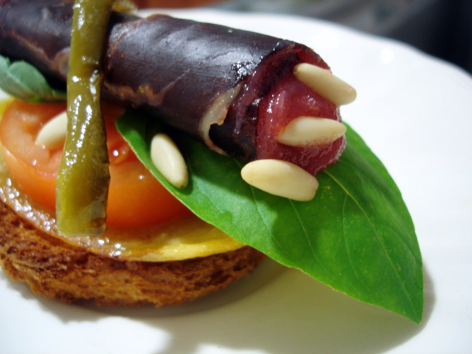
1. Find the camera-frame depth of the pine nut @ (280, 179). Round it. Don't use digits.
Ten centimetres
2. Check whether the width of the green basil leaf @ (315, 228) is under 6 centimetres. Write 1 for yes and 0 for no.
1
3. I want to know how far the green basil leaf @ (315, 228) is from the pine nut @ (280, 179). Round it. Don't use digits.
One centimetre
